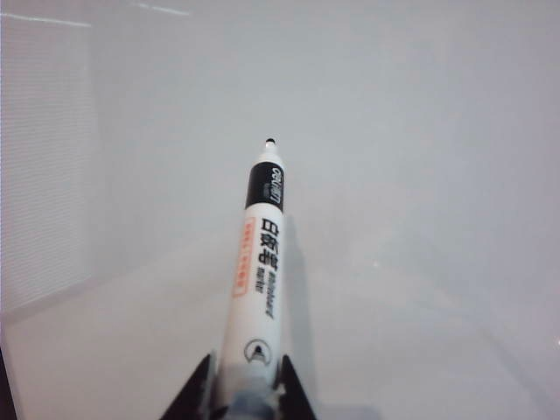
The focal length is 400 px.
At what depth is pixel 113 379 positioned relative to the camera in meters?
0.46

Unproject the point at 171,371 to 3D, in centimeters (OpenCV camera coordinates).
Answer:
(-11.3, 16.3, 40.0)

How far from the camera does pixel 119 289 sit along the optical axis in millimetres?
412

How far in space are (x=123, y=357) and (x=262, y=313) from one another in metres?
0.40

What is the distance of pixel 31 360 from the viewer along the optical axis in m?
0.57

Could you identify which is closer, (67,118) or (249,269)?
(249,269)

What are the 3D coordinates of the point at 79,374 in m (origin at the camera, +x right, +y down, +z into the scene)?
(-0.260, 0.210, 0.505)

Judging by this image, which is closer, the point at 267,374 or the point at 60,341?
the point at 267,374

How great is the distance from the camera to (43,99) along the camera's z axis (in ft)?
1.31

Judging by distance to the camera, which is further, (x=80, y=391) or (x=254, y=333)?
(x=80, y=391)

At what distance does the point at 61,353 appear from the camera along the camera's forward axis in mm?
514

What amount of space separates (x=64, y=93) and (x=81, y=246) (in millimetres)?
159

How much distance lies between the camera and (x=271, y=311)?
0.350 ft

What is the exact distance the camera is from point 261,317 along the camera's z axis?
103 mm

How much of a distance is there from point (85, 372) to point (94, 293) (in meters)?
0.13

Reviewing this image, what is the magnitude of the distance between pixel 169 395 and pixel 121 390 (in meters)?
0.08

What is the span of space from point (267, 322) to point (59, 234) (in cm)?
42.4

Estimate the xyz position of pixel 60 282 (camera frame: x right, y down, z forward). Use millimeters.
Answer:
(-265, 87, 472)

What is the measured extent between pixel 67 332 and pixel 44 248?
109 millimetres

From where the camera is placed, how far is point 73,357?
1.648 feet

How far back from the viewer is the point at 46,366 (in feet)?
1.79
